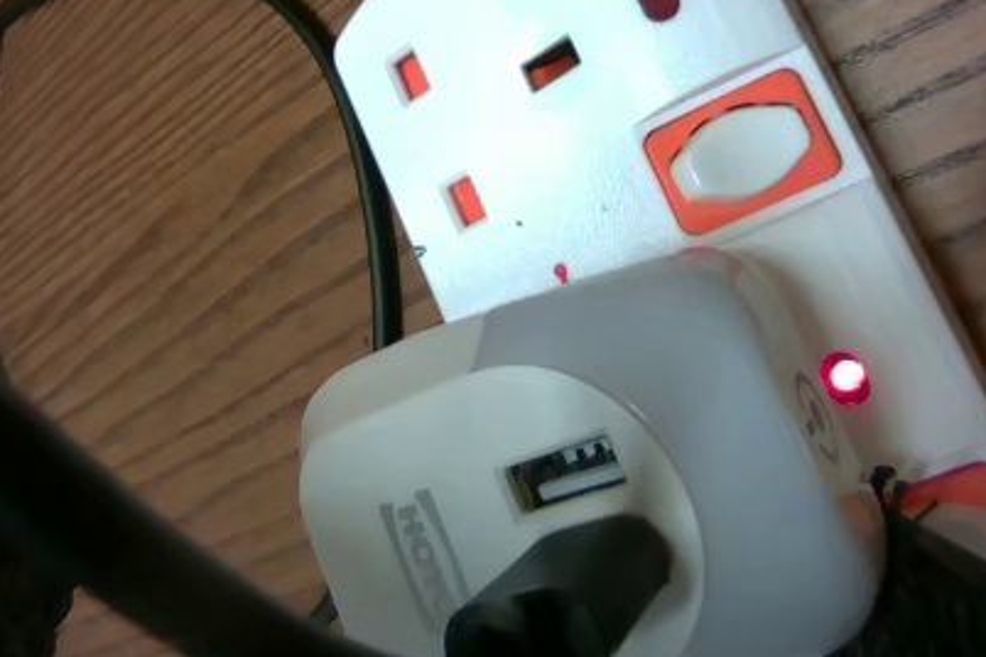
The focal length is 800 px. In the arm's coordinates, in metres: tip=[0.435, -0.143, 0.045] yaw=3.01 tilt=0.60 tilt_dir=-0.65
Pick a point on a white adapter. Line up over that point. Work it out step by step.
White adapter: at (567, 457)
Going straight down, the gripper lands at: (456, 546)
Offset right in the image ≈ 0.014 m
Offset up in the image ≈ 0.015 m
Image right, in the arm's axes = (cos(yaw), sin(yaw)) = (cos(3.01), sin(3.01)) = (-0.991, 0.131)
Image up, in the arm's axes = (-sin(yaw), cos(yaw)) = (-0.131, -0.991)
Move = offset right × image right + offset up × image up = 0.014 × (-0.991, 0.131) + 0.015 × (-0.131, -0.991) = (-0.016, -0.013) m
Goal = tip + move = (0.435, -0.143) + (-0.016, -0.013) = (0.419, -0.156) m
Distance to move = √((-0.016)² + (-0.013)²) = 0.021 m
Lined up to begin with (within 0.02 m)? 0.021 ≥ 0.02, so no
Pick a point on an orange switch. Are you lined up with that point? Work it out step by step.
Orange switch: at (737, 160)
Going straight down, the gripper lands at: (456, 546)
Offset right in the image ≈ 0.023 m
Offset up in the image ≈ 0.045 m
Image right, in the arm's axes = (cos(yaw), sin(yaw)) = (cos(3.01), sin(3.01)) = (-0.991, 0.131)
Image up, in the arm's axes = (-sin(yaw), cos(yaw)) = (-0.131, -0.991)
Move = offset right × image right + offset up × image up = 0.023 × (-0.991, 0.131) + 0.045 × (-0.131, -0.991) = (-0.029, -0.042) m
Goal = tip + move = (0.435, -0.143) + (-0.029, -0.042) = (0.406, -0.185) m
Distance to move = √((-0.029)² + (-0.042)²) = 0.051 m
Lined up (within 0.02 m)? 0.051 ≥ 0.02, so no
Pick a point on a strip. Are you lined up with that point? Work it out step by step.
Strip: at (665, 87)
Going straight down, the gripper lands at: (456, 546)
Offset right in the image ≈ 0.013 m
Offset up in the image ≈ 0.055 m
Image right, in the arm's axes = (cos(yaw), sin(yaw)) = (cos(3.01), sin(3.01)) = (-0.991, 0.131)
Image up, in the arm's axes = (-sin(yaw), cos(yaw)) = (-0.131, -0.991)
Move = offset right × image right + offset up × image up = 0.013 × (-0.991, 0.131) + 0.055 × (-0.131, -0.991) = (-0.020, -0.053) m
Goal = tip + move = (0.435, -0.143) + (-0.020, -0.053) = (0.415, -0.196) m
Distance to move = √((-0.020)² + (-0.053)²) = 0.057 m
Lined up (within 0.02 m)? 0.057 ≥ 0.02, so no
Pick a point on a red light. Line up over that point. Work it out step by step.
Red light: at (847, 378)
Going straight down, the gripper lands at: (456, 546)
Offset right in the image ≈ 0.038 m
Offset up in the image ≈ 0.019 m
Image right, in the arm's axes = (cos(yaw), sin(yaw)) = (cos(3.01), sin(3.01)) = (-0.991, 0.131)
Image up, in the arm's axes = (-sin(yaw), cos(yaw)) = (-0.131, -0.991)
Move = offset right × image right + offset up × image up = 0.038 × (-0.991, 0.131) + 0.019 × (-0.131, -0.991) = (-0.040, -0.014) m
Goal = tip + move = (0.435, -0.143) + (-0.040, -0.014) = (0.395, -0.157) m
Distance to move = √((-0.040)² + (-0.014)²) = 0.042 m
Lined up to begin with (within 0.02 m)? 0.042 ≥ 0.02, so no
